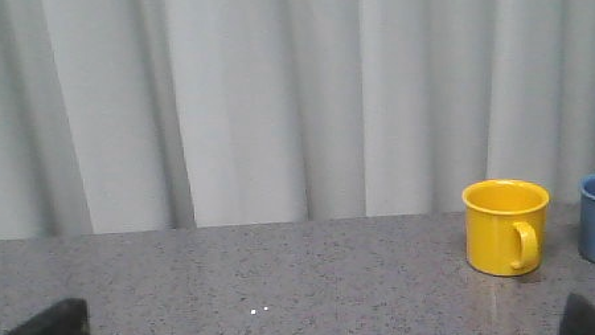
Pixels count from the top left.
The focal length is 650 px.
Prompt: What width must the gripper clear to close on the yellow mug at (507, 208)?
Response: 0.07 m.

